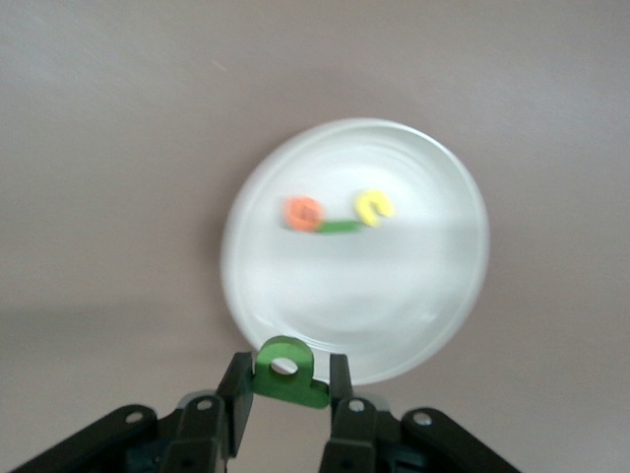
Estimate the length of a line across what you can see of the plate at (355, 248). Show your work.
True span ≈ 20.7 cm
Edge pixels: (240, 193), (472, 305)
Span in the image = √((472 - 240)² + (305 - 193)²) = 258 px
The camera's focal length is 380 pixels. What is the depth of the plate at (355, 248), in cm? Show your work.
Distance from the camera = focal length × true span / span in the image = 380 × 20.7 / 258 = 30.5 cm
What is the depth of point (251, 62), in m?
0.254
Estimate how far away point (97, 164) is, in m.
0.246
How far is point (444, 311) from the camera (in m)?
0.319
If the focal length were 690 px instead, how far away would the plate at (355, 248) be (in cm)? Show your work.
Distance from the camera = focal length × true span / span in the image = 690 × 20.7 / 258 = 55.4 cm
